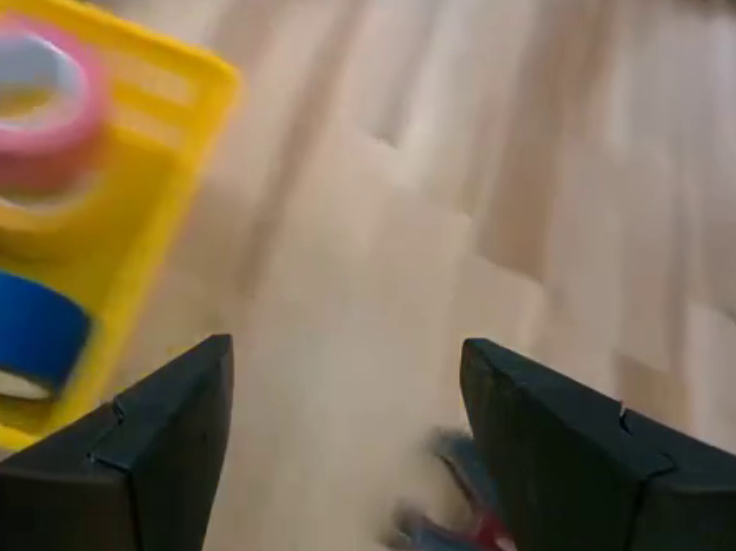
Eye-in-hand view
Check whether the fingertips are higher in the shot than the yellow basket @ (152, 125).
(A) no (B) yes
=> (A)
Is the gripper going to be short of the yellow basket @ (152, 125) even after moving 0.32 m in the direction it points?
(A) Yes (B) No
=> (B)
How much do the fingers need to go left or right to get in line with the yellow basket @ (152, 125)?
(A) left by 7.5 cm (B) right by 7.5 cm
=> (A)
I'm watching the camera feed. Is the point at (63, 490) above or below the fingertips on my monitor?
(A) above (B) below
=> (B)
